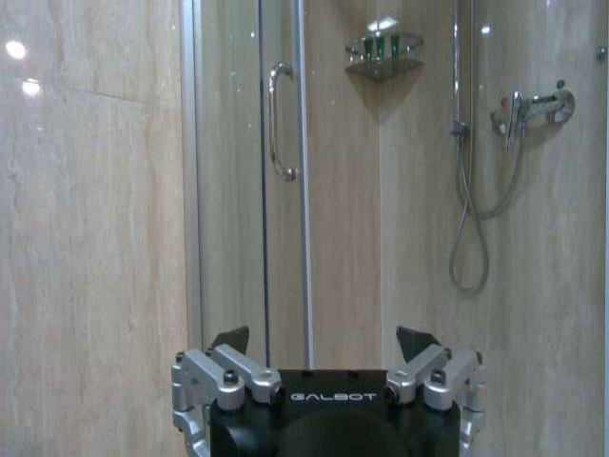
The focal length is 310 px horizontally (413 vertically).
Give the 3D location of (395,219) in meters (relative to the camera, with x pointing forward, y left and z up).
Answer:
(1.330, -0.375, 0.040)

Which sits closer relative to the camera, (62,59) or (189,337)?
(62,59)

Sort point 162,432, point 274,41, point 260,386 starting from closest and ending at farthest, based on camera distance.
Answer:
point 260,386
point 162,432
point 274,41

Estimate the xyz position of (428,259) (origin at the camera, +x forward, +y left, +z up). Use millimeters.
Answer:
(1218, -476, -82)

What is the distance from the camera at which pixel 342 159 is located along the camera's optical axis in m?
1.279

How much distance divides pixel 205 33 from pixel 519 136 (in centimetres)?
99.1

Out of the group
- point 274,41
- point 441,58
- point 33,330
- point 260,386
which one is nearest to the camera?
point 260,386

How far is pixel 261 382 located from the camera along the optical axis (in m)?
0.128

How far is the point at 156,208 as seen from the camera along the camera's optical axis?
835 mm

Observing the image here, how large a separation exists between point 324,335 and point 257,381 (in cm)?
111.9

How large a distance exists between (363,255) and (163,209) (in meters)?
0.838

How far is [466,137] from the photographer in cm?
109.2

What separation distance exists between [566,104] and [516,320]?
50.8 cm

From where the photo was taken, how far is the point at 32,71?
681mm

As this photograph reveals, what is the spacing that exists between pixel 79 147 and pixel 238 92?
0.444 metres

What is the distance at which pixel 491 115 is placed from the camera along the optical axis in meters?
1.032

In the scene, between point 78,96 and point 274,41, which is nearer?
point 78,96

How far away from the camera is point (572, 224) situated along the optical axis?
885 mm

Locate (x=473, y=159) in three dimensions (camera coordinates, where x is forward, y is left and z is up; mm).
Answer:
(1087, -583, 191)

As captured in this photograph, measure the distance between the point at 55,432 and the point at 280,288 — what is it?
643 millimetres

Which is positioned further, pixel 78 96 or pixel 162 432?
pixel 162 432

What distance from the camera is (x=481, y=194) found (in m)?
1.068

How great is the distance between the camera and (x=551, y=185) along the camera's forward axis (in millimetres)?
921
